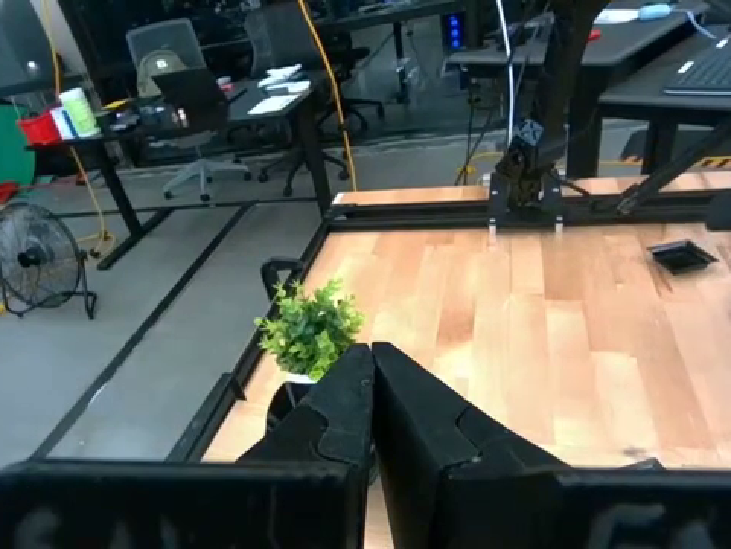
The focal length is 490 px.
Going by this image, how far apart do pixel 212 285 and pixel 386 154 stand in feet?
5.046

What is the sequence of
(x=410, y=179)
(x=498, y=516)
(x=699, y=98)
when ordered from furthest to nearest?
(x=410, y=179) → (x=699, y=98) → (x=498, y=516)

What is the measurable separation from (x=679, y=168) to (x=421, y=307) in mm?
404

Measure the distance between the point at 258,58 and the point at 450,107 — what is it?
1.448 metres

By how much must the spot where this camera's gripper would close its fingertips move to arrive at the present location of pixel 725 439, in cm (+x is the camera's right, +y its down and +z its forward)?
(33.8, 13.6, 38.0)

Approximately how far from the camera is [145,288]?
7.298 ft

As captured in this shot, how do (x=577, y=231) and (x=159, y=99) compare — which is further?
(x=159, y=99)

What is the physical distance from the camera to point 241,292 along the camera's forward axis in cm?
209.0

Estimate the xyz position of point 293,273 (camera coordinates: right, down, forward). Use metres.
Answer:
(-0.123, -0.001, 0.823)

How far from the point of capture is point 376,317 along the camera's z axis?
0.700 metres

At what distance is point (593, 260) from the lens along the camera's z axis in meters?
0.744

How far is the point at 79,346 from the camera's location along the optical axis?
1.915 meters

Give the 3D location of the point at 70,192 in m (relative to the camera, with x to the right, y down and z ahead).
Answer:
(-2.142, -0.592, 3.402)

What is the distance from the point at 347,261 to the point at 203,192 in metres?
2.404

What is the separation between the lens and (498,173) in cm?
87.3

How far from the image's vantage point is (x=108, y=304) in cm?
215.2

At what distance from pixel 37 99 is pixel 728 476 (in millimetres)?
4327

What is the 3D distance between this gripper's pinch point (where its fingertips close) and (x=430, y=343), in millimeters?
546

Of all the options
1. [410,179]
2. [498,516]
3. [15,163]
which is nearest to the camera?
[498,516]

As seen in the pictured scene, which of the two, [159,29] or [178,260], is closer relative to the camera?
[178,260]

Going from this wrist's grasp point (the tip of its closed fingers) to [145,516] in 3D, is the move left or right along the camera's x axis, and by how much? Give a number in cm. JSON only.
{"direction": "left", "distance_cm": 1.7}

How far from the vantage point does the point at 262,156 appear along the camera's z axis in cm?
348.4

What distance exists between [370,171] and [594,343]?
8.229 feet

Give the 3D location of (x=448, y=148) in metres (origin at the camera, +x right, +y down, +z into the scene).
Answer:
(0.505, -0.776, 3.112)

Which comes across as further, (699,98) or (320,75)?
(320,75)

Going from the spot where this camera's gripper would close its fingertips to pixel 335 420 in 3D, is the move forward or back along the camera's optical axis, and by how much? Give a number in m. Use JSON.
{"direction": "back", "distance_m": 0.041}

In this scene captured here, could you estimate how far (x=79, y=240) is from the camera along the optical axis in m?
2.738
